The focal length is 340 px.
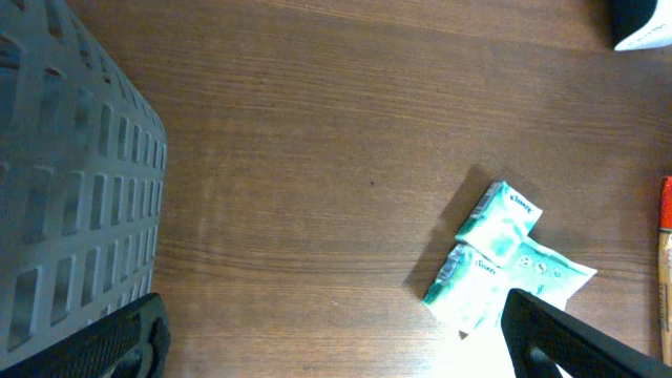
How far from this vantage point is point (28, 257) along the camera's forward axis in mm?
119

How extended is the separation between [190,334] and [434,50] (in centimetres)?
38.5

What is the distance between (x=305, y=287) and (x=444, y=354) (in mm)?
169

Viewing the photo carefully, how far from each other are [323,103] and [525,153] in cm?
23.5

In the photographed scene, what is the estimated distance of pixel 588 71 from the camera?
0.399 meters

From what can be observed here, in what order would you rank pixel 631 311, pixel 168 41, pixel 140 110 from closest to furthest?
1. pixel 140 110
2. pixel 168 41
3. pixel 631 311

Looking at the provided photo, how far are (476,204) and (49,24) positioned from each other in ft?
1.206

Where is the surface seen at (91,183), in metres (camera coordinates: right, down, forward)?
(-0.116, -0.003, 0.160)

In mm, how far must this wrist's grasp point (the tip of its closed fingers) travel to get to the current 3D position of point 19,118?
115

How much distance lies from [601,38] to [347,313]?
1.433 ft

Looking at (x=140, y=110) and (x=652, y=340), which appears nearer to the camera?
(x=140, y=110)

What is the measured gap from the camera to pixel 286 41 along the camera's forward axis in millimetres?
348

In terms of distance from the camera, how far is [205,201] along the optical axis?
0.333 m

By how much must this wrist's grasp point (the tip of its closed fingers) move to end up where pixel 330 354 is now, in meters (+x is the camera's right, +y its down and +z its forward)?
(-0.006, 0.134, 0.252)

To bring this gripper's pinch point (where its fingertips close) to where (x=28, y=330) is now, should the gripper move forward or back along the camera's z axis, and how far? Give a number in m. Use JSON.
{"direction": "forward", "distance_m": 0.027}

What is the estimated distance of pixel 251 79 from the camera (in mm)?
342

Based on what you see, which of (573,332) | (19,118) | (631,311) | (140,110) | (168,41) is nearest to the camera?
(573,332)

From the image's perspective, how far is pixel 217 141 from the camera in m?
0.336

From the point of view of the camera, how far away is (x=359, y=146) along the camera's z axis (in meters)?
0.357

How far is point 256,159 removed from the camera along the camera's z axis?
0.341 meters

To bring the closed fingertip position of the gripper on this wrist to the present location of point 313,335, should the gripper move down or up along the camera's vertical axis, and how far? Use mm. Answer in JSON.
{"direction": "down", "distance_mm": 114}

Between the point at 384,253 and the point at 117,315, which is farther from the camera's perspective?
the point at 384,253

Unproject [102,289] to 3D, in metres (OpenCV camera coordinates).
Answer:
(-0.127, 0.054, 0.183)

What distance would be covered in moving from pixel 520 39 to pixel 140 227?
1.409 ft

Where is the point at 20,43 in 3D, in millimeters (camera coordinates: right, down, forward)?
(-98, -45, 105)

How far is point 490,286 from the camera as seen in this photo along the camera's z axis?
0.339 meters
